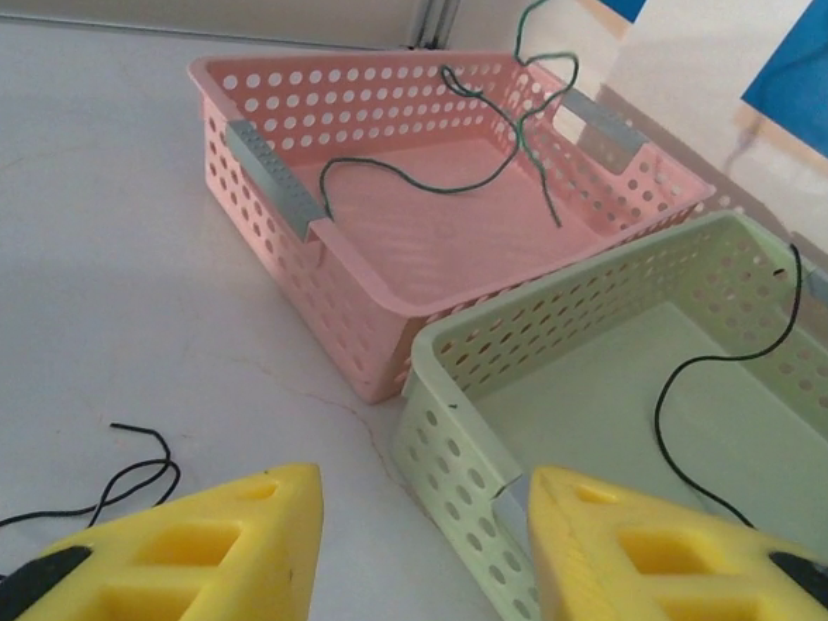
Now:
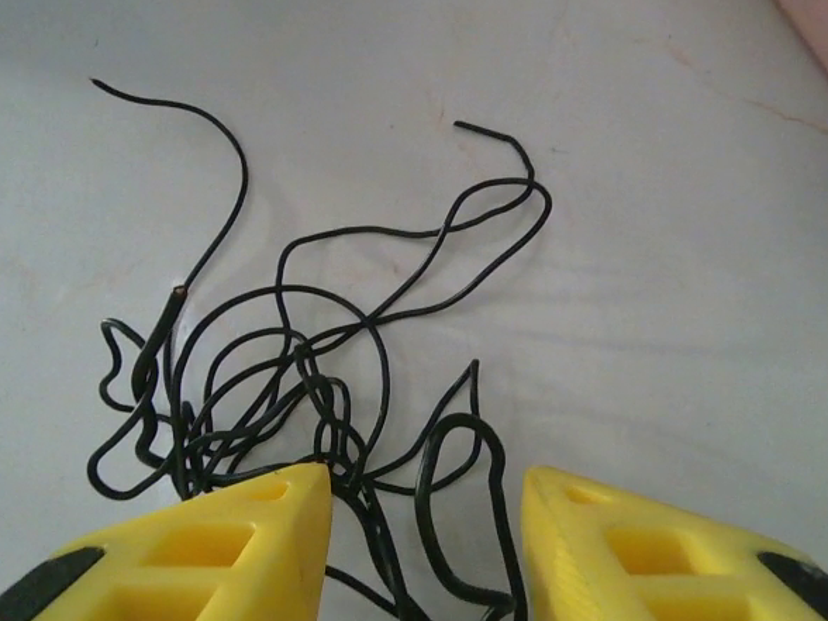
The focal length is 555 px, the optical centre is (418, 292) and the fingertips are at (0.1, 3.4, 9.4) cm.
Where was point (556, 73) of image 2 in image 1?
[186, 385]
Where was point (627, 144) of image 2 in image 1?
[233, 427]
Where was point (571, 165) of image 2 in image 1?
[196, 445]
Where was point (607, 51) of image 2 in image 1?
[219, 368]
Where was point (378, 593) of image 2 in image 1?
out of view
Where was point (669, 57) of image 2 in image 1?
[258, 369]
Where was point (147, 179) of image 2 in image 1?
out of view
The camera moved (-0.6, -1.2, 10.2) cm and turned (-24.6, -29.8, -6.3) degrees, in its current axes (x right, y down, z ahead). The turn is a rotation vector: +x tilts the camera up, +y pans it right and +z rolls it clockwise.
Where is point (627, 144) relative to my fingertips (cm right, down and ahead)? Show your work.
Same point in image 1: (233, 427)
Lens distortion: small
With the camera's turn undone = (233, 427) rotated by (24.6, 29.8, 6.3) degrees = (534, 175)
Disparity in x = 534 - 627 = -93 px
Pixels from centre = 534 - 418 = 116 px
Depth = (focal length * move right - pixels from centre * move ahead) / disparity = (555 * (-0.6) - 116 * 10.2) / (-93) = (-333 - 1183.2) / (-93) = -1516.2 / (-93) = 16.3 cm
Right of the camera = (x - centre x) * depth / focal length = (627 - 418) * 16.3 / 555 = 6.1 cm
Down from the camera = (y - centre y) * depth / focal length = (144 - 292) * 16.3 / 555 = -4.3 cm
From the fingertips = (right, down, depth) - fingertips = (6.1, -4.3, 16.3) - (0.1, 3.4, 9.4) = (6.0, -7.7, 6.9) cm
Between the fingers? no
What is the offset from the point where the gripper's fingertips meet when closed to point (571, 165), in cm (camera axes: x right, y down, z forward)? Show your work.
Same point in image 1: (196, 445)
Lens distortion: small
With the camera's turn undone = (196, 445) rotated by (24.6, 29.8, 6.3) degrees = (500, 188)
Disparity in x = 500 - 571 = -71 px
Pixels from centre = 500 - 418 = 82 px
Depth = (focal length * move right - pixels from centre * move ahead) / disparity = (555 * (-0.6) - 82 * 10.2) / (-71) = (-333 - 836.4) / (-71) = -1169.4 / (-71) = 16.5 cm
Right of the camera = (x - centre x) * depth / focal length = (571 - 418) * 16.5 / 555 = 4.5 cm
Down from the camera = (y - centre y) * depth / focal length = (165 - 292) * 16.5 / 555 = -3.8 cm
From the fingertips = (right, down, depth) - fingertips = (4.5, -3.8, 16.5) - (0.1, 3.4, 9.4) = (4.4, -7.2, 7.1) cm
Between the fingers? no
